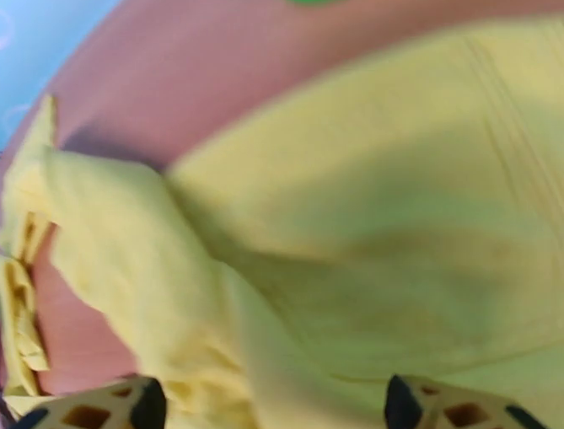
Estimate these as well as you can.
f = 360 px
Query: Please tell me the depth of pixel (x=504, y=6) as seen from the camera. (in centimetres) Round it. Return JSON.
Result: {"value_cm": 13}
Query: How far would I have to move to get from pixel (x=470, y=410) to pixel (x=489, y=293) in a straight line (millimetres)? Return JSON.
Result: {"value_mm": 58}
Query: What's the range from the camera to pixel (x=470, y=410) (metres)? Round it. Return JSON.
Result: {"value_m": 0.07}
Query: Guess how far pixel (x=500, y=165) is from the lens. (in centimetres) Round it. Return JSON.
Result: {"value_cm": 12}
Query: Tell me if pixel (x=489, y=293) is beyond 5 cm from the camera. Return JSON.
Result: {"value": true}
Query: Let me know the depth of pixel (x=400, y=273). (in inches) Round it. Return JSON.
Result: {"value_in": 5}
